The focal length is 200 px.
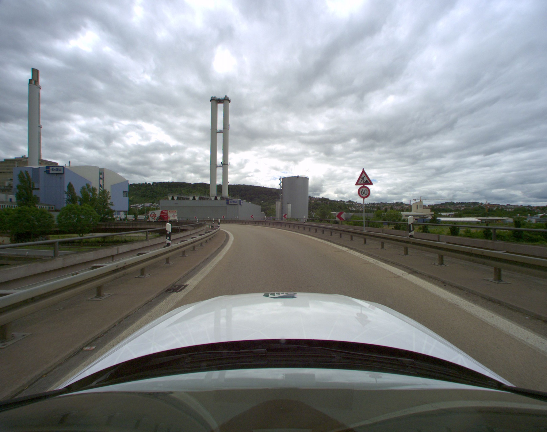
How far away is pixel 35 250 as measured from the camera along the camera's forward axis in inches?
1650

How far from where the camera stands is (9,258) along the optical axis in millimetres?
32238

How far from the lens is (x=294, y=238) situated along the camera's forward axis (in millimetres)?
13053

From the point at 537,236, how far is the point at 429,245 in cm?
9804

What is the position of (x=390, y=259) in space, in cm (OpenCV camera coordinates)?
(347, 136, 628)

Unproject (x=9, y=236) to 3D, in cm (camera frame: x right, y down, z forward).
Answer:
(-6833, 545, 5221)

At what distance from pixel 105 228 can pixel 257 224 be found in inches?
1779

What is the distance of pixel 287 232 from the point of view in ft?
58.9

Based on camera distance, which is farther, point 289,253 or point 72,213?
point 72,213

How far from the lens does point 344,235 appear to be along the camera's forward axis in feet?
42.9

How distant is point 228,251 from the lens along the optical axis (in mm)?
9271

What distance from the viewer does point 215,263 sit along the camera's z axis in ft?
22.4

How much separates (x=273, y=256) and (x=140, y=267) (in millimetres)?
4352

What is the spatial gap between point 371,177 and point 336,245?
3388 mm

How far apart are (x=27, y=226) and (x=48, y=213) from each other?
5597 mm

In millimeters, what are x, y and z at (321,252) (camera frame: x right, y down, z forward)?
(1758, 1474, 8149)

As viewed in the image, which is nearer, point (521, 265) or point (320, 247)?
point (521, 265)

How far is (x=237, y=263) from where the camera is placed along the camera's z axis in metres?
6.77

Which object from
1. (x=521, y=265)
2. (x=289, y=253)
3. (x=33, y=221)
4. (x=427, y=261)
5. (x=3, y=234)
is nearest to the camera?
(x=521, y=265)

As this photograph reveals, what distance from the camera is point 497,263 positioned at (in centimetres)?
381

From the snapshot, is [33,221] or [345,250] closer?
[345,250]

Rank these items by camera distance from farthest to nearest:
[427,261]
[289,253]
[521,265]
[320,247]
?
1. [320,247]
2. [289,253]
3. [427,261]
4. [521,265]

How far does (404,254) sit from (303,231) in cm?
1049
